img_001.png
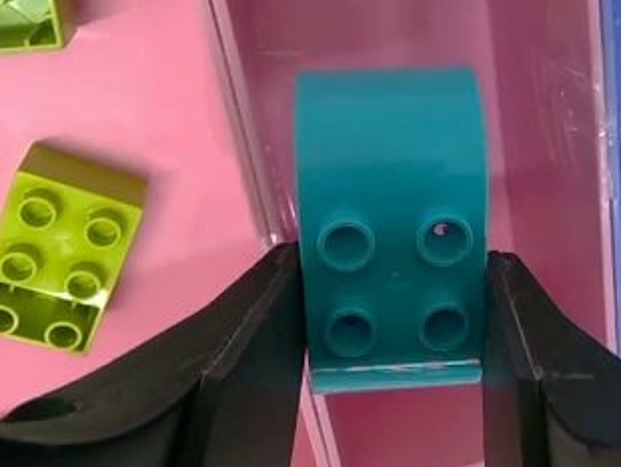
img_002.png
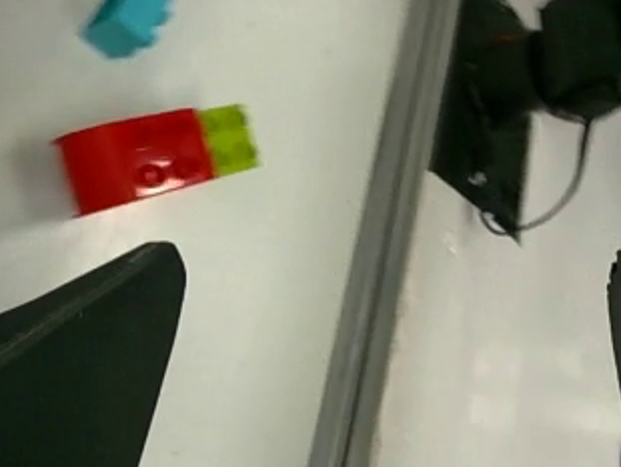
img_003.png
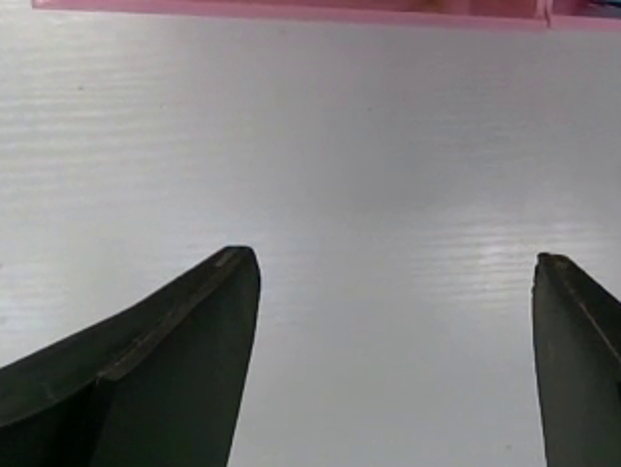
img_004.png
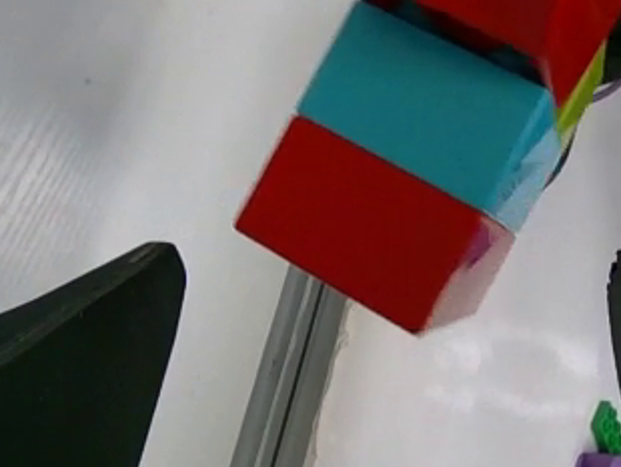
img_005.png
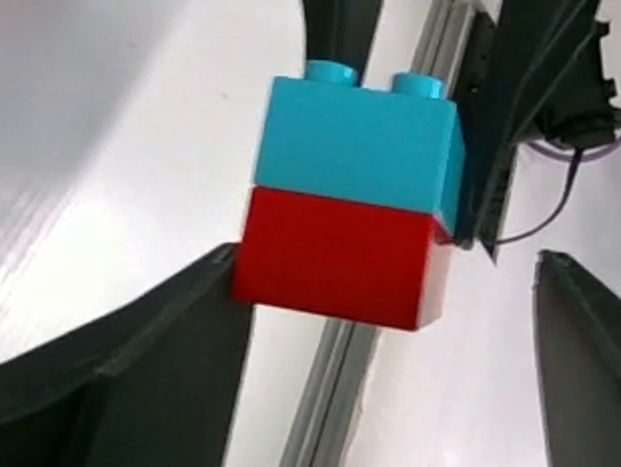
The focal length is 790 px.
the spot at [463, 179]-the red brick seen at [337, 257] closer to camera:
The red brick seen at [337, 257]
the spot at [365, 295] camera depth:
5.1 inches
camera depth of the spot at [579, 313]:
4.1 inches
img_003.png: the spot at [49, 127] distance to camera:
12.1 inches
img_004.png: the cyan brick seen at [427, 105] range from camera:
4.1 inches
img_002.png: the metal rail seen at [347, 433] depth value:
18.8 inches
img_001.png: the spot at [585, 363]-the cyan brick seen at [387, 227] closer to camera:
The spot at [585, 363]
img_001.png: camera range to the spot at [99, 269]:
8.5 inches
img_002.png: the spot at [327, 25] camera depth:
20.2 inches
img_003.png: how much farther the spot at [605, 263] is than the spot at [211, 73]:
1.9 inches
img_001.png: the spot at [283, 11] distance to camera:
8.3 inches
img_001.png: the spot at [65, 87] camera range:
8.4 inches
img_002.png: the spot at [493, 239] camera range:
23.8 inches
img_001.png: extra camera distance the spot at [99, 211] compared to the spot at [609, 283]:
1.2 inches
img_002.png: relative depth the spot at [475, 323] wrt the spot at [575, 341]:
-3.9 inches
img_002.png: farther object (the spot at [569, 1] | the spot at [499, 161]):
The spot at [499, 161]
